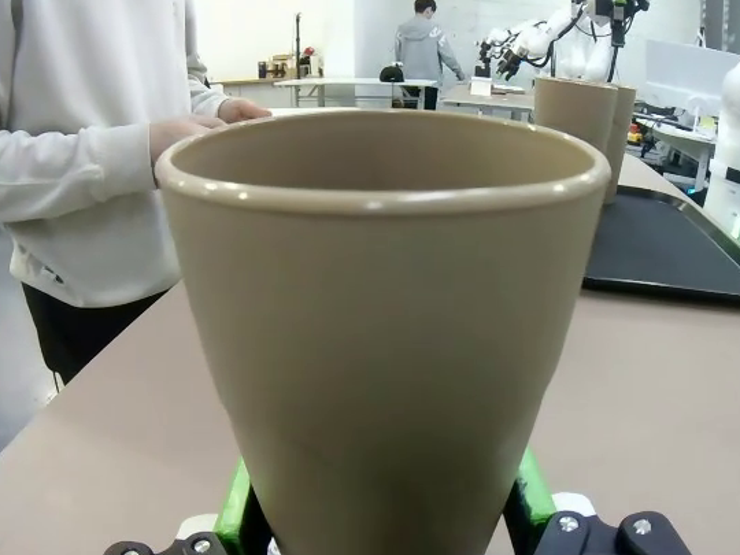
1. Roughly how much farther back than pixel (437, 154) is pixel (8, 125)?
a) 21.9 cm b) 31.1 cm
b) 31.1 cm
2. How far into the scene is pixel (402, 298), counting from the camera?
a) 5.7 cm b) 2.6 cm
a) 5.7 cm
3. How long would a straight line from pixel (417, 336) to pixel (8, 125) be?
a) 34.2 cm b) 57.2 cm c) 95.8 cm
b) 57.2 cm
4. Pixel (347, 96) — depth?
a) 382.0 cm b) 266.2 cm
a) 382.0 cm
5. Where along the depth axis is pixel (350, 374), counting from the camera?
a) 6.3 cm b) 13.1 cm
a) 6.3 cm
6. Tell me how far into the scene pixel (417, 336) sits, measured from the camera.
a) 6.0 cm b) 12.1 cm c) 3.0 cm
a) 6.0 cm
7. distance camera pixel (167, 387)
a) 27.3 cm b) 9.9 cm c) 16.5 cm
a) 27.3 cm
